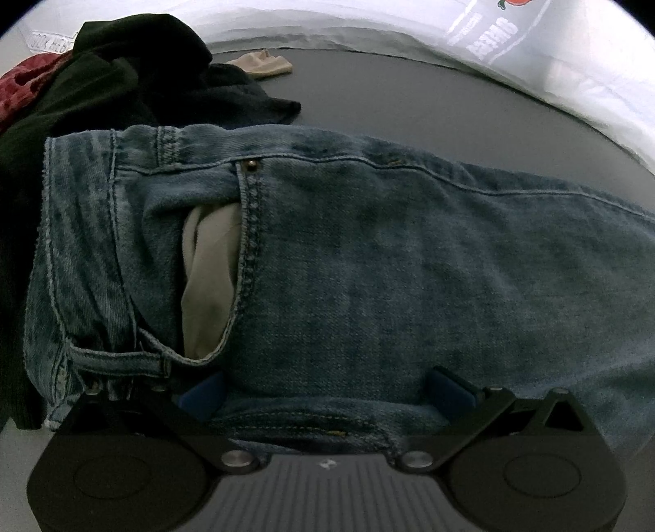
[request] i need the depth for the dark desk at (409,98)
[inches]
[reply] 10.7 inches.
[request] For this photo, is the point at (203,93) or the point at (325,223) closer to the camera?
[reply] The point at (325,223).
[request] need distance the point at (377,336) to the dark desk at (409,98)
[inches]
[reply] 10.7 inches.
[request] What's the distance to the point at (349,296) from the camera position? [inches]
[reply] 5.6 inches.
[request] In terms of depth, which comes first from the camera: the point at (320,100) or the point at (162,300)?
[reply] The point at (162,300).
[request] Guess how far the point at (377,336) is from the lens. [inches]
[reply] 5.6 inches.
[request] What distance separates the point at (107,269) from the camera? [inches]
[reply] 4.5 inches.
